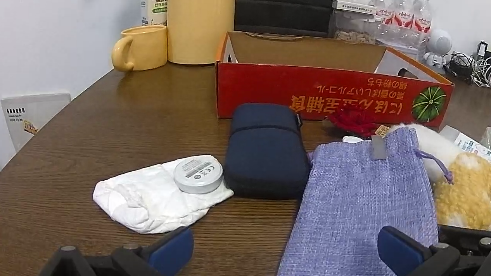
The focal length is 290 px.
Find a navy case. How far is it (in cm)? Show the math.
Location: (267, 150)
Opposite edges: (226, 148), (307, 154)
Size in pixels = √((307 − 226)² + (154 − 148)²) = 81 px
Physical size ≈ 7.0 cm
Depth = focal length × physical size / size in pixels = 290 × 7.0 / 81 = 25.1 cm
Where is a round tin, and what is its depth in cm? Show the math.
Location: (197, 175)
Opposite edges: (173, 174), (223, 174)
Size in pixels = 223 − 173 = 50 px
Physical size ≈ 4.0 cm
Depth = focal length × physical size / size in pixels = 290 × 4.0 / 50 = 23.2 cm
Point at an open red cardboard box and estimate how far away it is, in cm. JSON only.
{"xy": [327, 85], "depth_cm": 33.5}
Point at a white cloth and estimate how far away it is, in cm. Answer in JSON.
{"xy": [152, 201], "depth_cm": 20.2}
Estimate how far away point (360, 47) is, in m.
0.535
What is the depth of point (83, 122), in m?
0.312
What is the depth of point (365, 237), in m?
0.171
